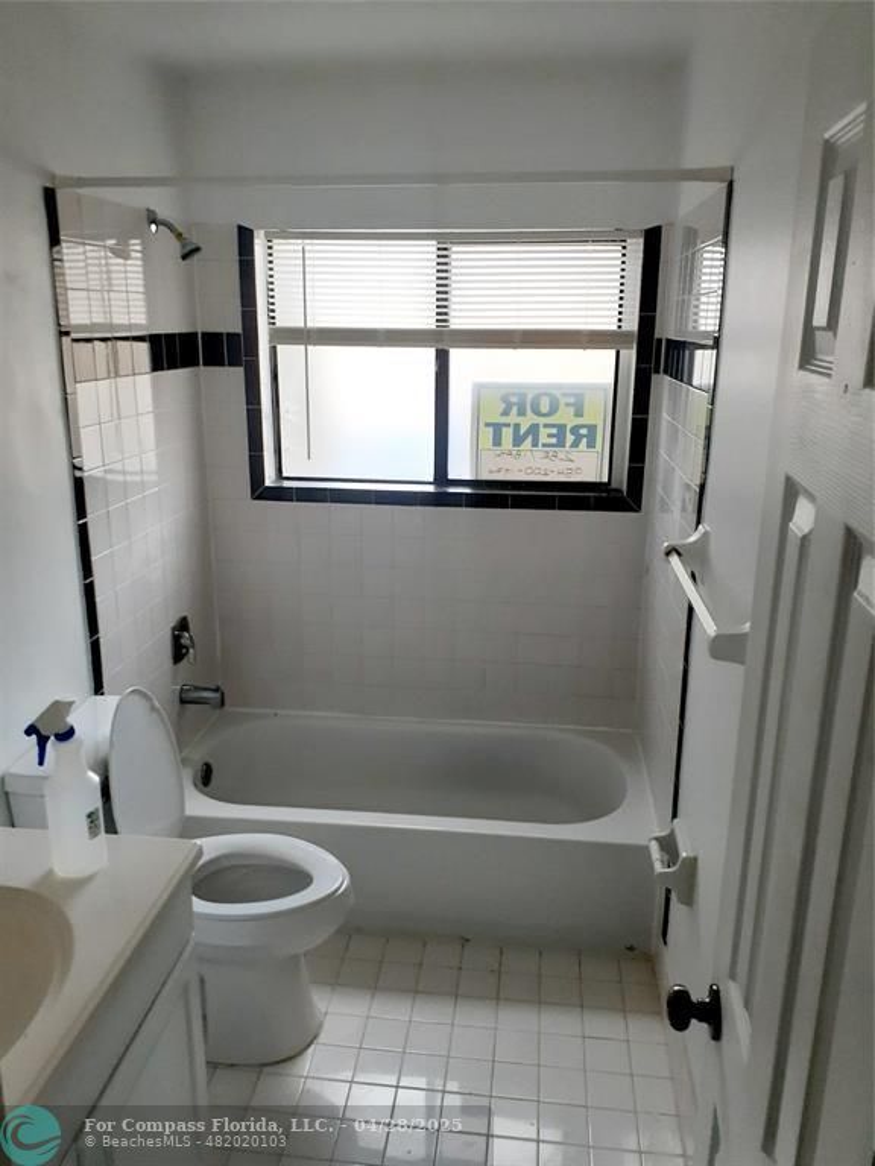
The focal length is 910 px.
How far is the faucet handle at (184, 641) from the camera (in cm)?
290.7
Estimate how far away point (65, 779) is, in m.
1.491
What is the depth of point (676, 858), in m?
1.970
